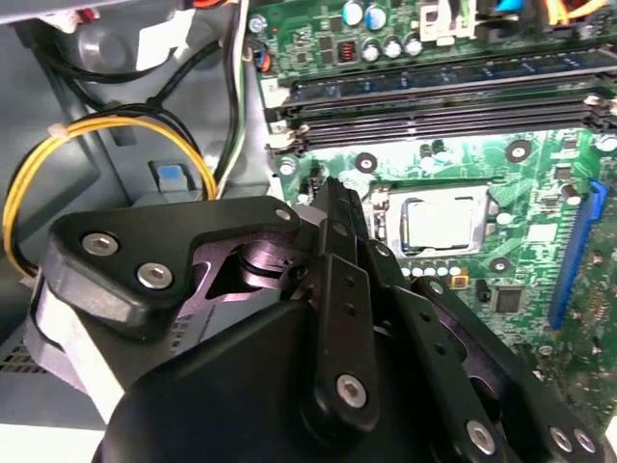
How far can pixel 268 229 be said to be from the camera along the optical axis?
10.5cm

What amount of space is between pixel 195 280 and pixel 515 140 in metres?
0.168

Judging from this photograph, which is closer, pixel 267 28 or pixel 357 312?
pixel 357 312

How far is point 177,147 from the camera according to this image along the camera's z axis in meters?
0.226

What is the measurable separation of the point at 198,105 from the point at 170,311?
0.167m

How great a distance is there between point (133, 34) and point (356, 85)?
120mm

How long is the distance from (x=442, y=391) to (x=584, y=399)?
20.1 cm

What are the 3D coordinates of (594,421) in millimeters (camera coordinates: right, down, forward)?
(153, 103, 202)

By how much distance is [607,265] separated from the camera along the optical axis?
0.181 m

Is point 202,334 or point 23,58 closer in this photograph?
point 202,334

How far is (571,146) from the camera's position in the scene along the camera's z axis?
18.3 cm

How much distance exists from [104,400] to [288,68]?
0.525ft

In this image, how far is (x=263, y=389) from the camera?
6.4 centimetres

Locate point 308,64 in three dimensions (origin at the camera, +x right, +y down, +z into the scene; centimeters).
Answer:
(0.0, -7.8, 17.9)

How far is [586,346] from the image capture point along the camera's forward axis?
205mm

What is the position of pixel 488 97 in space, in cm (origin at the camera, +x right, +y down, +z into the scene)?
(8.5, -6.2, 17.7)

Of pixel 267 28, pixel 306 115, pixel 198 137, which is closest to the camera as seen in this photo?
pixel 267 28

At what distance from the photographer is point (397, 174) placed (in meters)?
0.206

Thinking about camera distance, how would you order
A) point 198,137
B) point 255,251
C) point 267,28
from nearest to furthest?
point 255,251, point 267,28, point 198,137

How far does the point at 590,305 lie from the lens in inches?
7.78

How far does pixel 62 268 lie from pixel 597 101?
203 mm

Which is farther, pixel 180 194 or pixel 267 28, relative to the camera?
pixel 180 194

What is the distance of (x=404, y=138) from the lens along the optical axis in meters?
0.188
